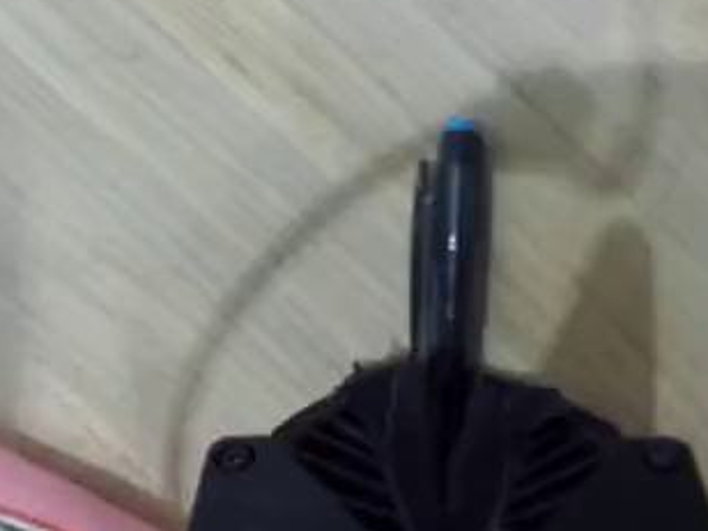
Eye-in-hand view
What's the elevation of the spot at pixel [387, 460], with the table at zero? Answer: 9.4 cm
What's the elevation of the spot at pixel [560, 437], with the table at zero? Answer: 8.4 cm
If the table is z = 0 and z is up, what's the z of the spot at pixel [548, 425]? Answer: 8.2 cm
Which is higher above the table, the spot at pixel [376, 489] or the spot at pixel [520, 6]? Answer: The spot at pixel [376, 489]
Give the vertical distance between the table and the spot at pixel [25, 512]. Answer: 2.7 cm
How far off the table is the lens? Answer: 20.3 cm
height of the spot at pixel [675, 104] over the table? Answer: 0.0 cm
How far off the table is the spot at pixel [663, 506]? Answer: 9.8 cm
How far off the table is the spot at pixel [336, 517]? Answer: 10.8 cm
